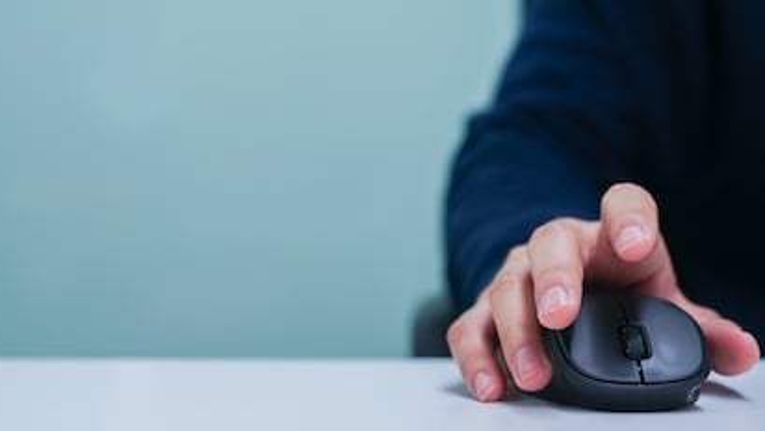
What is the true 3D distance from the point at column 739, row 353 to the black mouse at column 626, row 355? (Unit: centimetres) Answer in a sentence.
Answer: I'd say 6.1 centimeters.
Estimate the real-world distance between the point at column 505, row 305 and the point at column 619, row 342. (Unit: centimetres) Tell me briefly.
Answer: Roughly 5.6 centimeters.
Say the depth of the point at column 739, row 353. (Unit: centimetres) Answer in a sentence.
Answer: That's 70.4 centimeters.
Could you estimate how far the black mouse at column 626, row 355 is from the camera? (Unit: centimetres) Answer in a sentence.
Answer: The camera is 67.0 centimeters from the black mouse at column 626, row 355.
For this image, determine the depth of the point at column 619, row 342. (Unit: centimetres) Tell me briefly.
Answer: Close to 67.5 centimeters.
